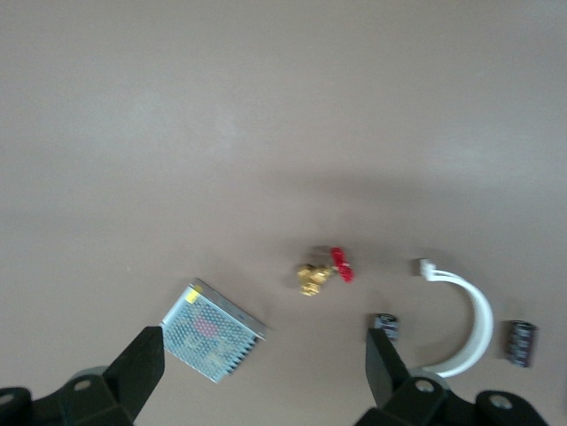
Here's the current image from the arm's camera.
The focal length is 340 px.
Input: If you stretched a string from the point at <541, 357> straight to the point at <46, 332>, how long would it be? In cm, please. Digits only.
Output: 76.7
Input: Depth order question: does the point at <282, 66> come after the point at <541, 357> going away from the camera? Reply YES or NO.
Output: NO
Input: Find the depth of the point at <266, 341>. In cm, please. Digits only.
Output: 52.4
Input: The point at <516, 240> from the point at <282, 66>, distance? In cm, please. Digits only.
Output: 42.0
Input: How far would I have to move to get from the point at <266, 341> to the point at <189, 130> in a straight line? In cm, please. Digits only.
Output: 32.9
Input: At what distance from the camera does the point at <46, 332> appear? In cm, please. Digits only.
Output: 51.9
